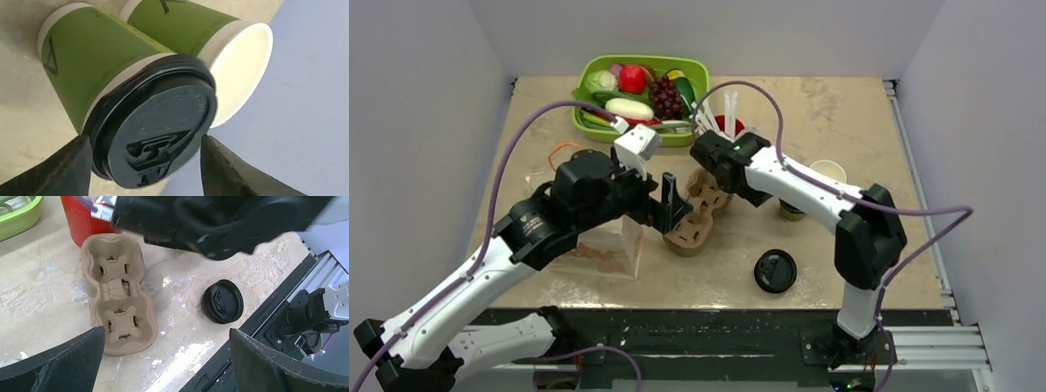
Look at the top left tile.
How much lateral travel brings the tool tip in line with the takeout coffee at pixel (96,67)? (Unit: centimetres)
It's 2.7cm to the left.
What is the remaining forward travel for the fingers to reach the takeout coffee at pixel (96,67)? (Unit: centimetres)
Around 5.3cm to go.
